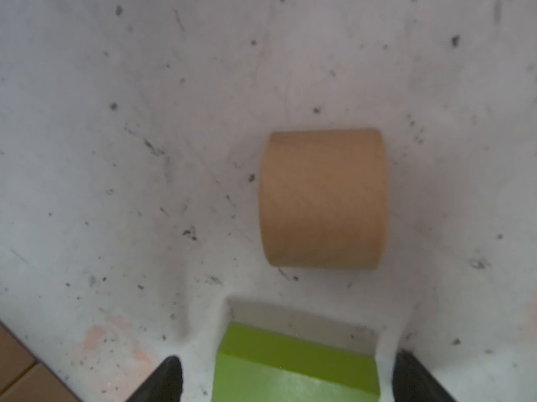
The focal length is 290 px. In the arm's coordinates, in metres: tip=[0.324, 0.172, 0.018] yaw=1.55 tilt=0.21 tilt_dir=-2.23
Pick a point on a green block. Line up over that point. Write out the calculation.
Green block: at (294, 386)
Where the gripper would land: (284, 373)
Error right in the image ~ 0.004 m
Error up in the image ~ 0.002 m
Image right, in the arm's axes = (cos(yaw), sin(yaw)) = (cos(1.55), sin(1.55)) = (0.021, 1.000)
Image up, in the arm's axes = (-sin(yaw), cos(yaw)) = (-1.000, 0.021)
Move = error right * image right + error up * image up = 0.004 * (0.021, 1.000) + 0.002 * (-1.000, 0.021) = (-0.002, 0.004) m
Goal = tip + move = (0.324, 0.172) + (-0.002, 0.004) = (0.322, 0.176) m
Distance to move = sqrt((-0.002)**2 + 0.004**2) = 0.004 m
Lined up already (within 0.02 m)? 0.004 < 0.02, so yes
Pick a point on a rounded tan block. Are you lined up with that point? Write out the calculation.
Rounded tan block: at (324, 203)
Where the gripper would land: (284, 373)
Error right in the image ~ 0.011 m
Error up in the image ~ 0.058 m
Image right, in the arm's axes = (cos(yaw), sin(yaw)) = (cos(1.55), sin(1.55)) = (0.021, 1.000)
Image up, in the arm's axes = (-sin(yaw), cos(yaw)) = (-1.000, 0.021)
Move = error right * image right + error up * image up = 0.011 * (0.021, 1.000) + 0.058 * (-1.000, 0.021) = (-0.058, 0.012) m
Goal = tip + move = (0.324, 0.172) + (-0.058, 0.012) = (0.266, 0.184) m
Distance to move = sqrt((-0.058)**2 + 0.012**2) = 0.059 m
Lined up (within 0.02 m)? 0.059 >= 0.02, so no
